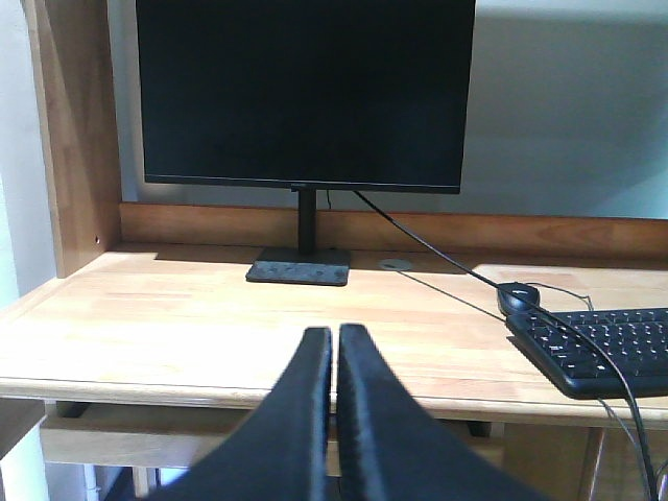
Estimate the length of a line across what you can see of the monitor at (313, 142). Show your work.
True size ≈ 54.9 cm
Endpoints: (143, 142), (463, 142)
Apparent size = 463 − 143 = 320 px
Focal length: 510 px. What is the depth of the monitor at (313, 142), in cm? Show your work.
Distance from the camera = focal length × true size ÷ apparent size = 510 × 54.9 ÷ 320 = 87.5 cm
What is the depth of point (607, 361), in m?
0.60
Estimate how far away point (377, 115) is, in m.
0.87
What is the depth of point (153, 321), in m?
0.71
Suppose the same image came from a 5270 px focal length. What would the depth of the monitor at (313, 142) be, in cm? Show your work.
Distance from the camera = focal length × true size ÷ apparent size = 5270 × 54.9 ÷ 320 = 904.1 cm
